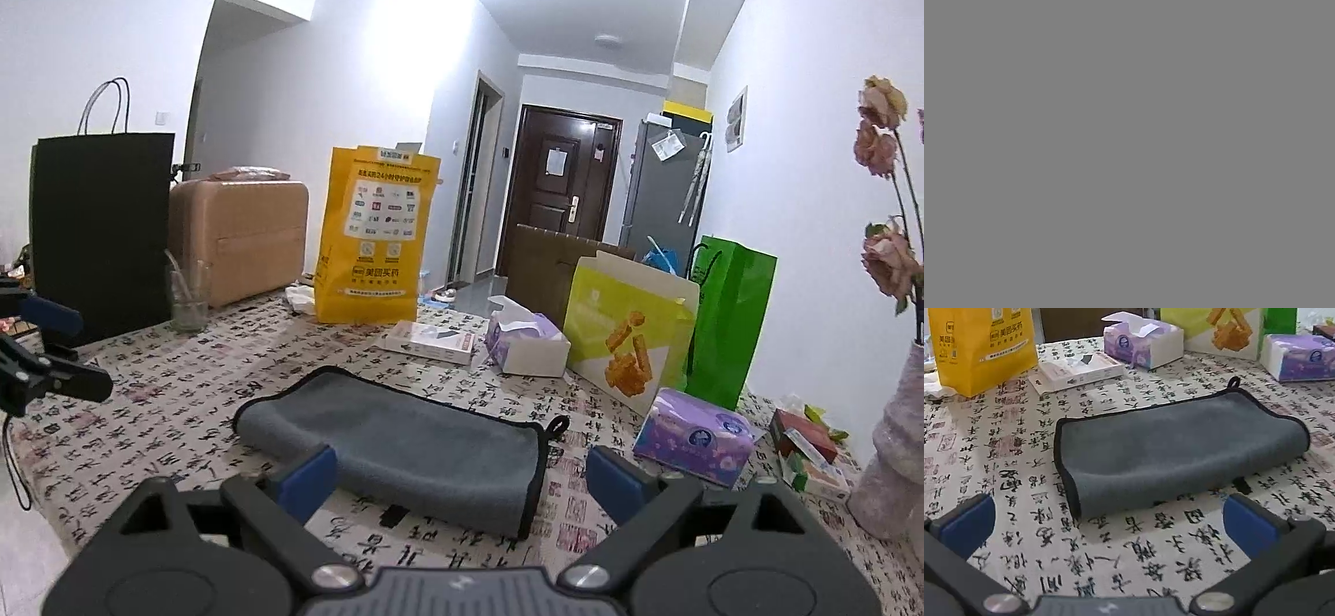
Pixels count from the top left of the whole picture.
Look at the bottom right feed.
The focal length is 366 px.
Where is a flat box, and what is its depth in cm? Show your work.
Pixel: (1076, 373)
Edges: (1029, 380), (1114, 360)
Apparent size = √((1114 − 1029)² + (380 − 360)²) = 87 px
True size ≈ 16.1 cm
Distance = focal length × true size / apparent size = 366 × 16.1 / 87 = 67.7 cm
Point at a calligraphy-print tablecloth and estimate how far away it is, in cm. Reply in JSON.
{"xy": [966, 454], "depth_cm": 46.2}
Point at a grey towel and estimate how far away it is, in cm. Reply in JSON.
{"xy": [1176, 449], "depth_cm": 42.4}
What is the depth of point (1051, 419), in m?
0.53
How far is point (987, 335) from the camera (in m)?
0.59
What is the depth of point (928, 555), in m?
0.07
